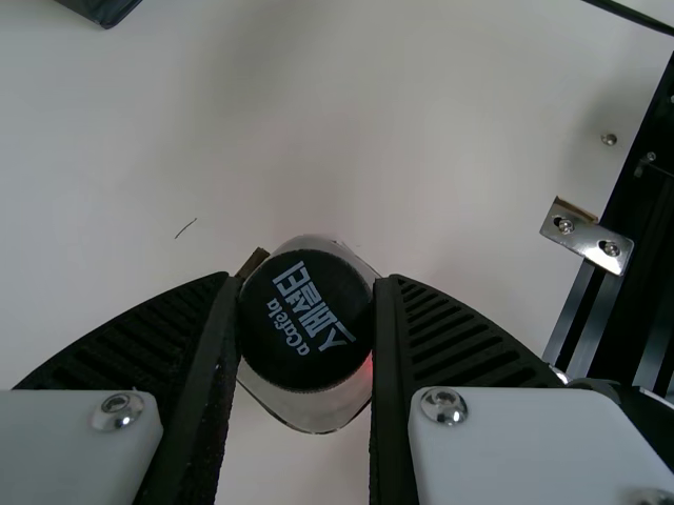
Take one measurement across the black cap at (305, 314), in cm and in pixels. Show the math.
Physical size ≈ 4.0 cm
Endpoints: (303, 249), (308, 390)
Apparent size = sqrt((308 - 303)^2 + (390 - 249)^2) = 141 px
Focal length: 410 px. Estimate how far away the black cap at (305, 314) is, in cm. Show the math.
Distance = focal length * physical size / apparent size = 410 * 4.0 / 141 = 11.6 cm
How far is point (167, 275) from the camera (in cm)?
30.9
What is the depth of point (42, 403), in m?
0.068
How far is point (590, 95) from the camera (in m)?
0.374
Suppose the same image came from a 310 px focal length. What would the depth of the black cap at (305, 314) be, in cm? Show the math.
Distance = focal length * physical size / apparent size = 310 * 4.0 / 141 = 8.8 cm
